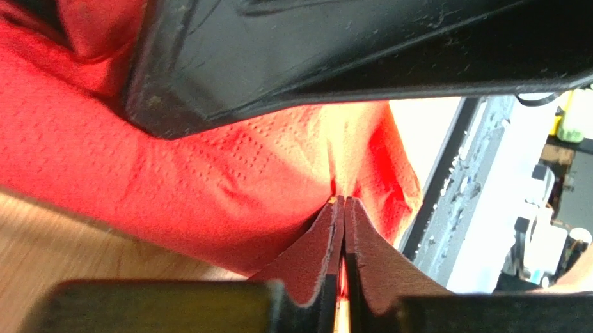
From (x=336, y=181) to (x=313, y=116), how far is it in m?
0.028

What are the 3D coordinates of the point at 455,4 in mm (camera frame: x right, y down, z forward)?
(24, -25, 60)

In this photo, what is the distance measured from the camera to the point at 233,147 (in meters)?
0.101

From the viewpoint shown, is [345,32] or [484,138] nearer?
[345,32]

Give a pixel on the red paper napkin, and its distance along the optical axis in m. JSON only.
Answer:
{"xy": [170, 168], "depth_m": 0.089}

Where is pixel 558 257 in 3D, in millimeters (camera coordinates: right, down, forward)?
(627, 219, 932)

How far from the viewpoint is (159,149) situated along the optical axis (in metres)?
0.086

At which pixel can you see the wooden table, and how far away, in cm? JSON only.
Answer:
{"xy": [6, 245], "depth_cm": 7.9}

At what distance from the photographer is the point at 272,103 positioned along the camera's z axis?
0.076m

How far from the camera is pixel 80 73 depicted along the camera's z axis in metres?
0.071

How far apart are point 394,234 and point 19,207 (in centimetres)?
12.0

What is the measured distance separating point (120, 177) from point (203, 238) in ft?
0.090

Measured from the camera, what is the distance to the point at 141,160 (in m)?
0.083

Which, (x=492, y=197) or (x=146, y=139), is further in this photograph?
(x=492, y=197)

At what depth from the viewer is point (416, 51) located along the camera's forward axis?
0.221ft

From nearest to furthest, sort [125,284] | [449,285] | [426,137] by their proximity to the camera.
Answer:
[125,284] < [426,137] < [449,285]

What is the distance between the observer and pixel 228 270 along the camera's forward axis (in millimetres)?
118

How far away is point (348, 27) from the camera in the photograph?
0.204ft

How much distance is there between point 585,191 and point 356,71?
14.809 ft
